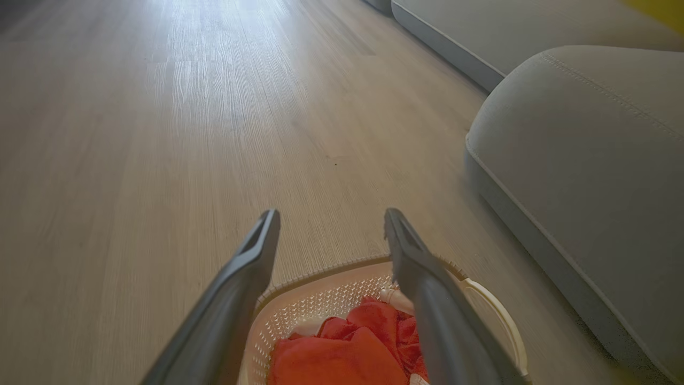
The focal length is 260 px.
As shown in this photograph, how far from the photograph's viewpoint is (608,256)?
369 millimetres

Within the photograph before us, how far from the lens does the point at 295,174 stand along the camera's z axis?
2.123 feet

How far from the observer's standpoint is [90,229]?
19.41 inches

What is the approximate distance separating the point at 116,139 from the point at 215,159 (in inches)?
10.62

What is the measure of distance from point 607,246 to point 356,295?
379 millimetres

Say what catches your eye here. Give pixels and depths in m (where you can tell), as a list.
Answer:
- clothing (347, 359): 0.325 m
- basket (320, 269)

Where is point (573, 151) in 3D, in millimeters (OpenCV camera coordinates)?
(366, -53, 397)

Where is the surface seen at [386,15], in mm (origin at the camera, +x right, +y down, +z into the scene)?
(291, -1055, 1604)

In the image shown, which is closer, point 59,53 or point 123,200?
point 123,200

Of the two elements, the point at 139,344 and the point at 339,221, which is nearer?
the point at 139,344

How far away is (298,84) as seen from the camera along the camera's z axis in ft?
3.096

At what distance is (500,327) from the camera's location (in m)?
0.300

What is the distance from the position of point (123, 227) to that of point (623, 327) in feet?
2.855

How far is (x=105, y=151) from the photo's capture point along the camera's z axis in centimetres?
62.8

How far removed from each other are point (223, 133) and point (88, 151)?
317mm

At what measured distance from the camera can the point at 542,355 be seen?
1.416 ft

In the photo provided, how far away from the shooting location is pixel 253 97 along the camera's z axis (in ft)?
2.802
